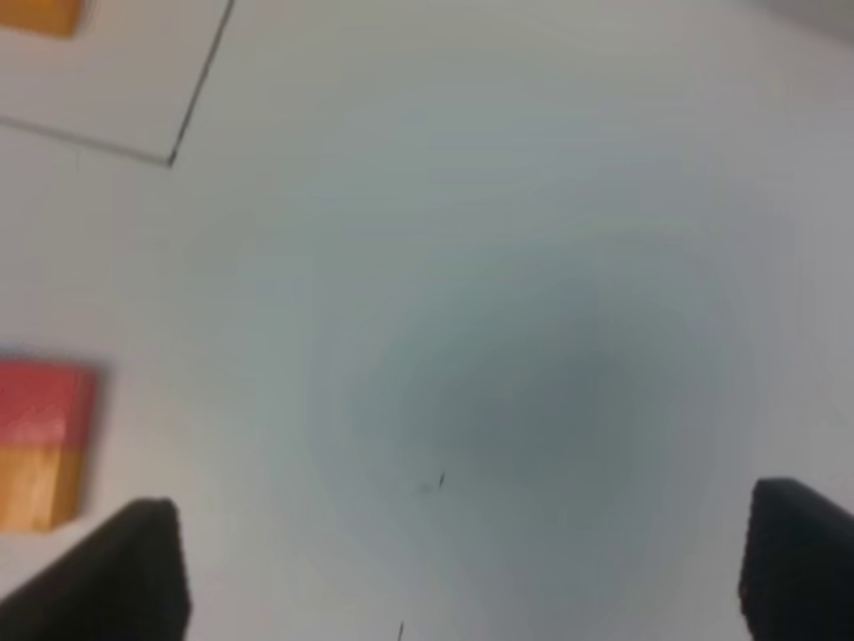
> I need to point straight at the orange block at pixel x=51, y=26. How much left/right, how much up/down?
7.6 inches left, 2.0 inches up.
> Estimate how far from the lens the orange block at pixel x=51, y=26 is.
Around 17.2 inches.
